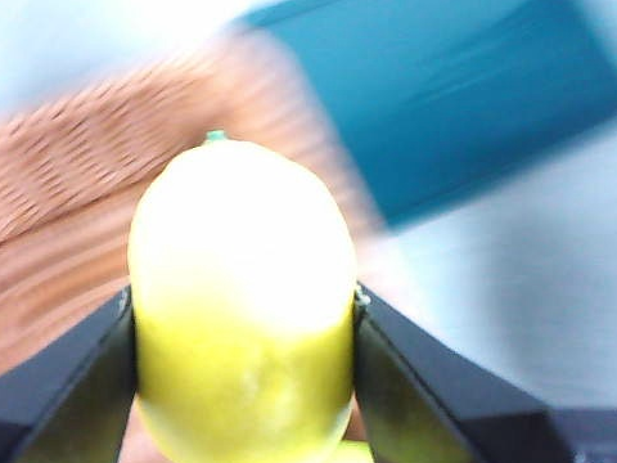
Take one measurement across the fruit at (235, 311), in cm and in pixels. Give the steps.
Actual size ~ 4.2 cm
Edges: (135, 311), (351, 311)
Size in the image = 351 - 135 = 216 px
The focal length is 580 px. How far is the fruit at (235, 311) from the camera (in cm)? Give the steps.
Distance = focal length * actual size / size in the image = 580 * 4.2 / 216 = 11.3 cm
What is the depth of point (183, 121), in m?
0.310
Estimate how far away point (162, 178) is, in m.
0.120
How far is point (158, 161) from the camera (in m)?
0.322
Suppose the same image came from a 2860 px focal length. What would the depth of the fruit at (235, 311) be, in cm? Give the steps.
Distance = focal length * actual size / size in the image = 2860 * 4.2 / 216 = 55.6 cm
